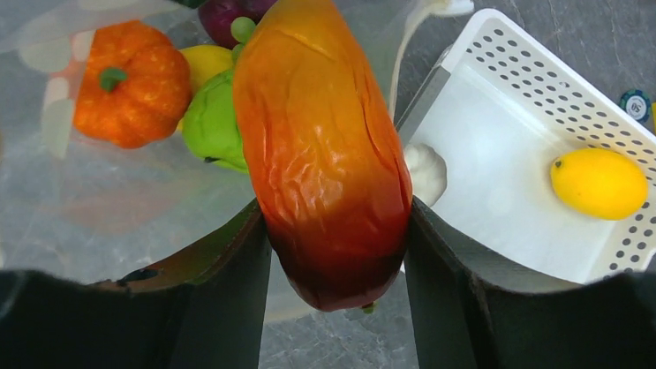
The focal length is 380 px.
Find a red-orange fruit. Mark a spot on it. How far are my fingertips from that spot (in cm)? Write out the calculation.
Where the fingertips would meet: pixel (338, 201), depth ≈ 15.0 cm
Red-orange fruit: pixel (323, 148), depth ≈ 11.4 cm
Ahead = object depth - fingertip depth = 11.4 - 15.0 = -3.6 cm
Right of the fingertips ≈ -0.4 cm
Down from the fingertips ≈ -2.0 cm
Total distance = sqrt(ahead^2 + right^2 + down^2) = sqrt((-3.6)^2 + (-0.4)^2 + (-2.0)^2) = 4.1 cm
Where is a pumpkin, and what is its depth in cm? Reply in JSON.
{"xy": [133, 87], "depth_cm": 22.7}
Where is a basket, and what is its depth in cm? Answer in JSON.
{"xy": [517, 60], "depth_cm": 32.8}
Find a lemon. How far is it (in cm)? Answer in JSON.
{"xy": [599, 181], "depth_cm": 34.4}
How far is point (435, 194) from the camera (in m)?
0.358
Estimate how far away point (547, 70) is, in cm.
31.7
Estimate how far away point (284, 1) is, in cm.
13.2
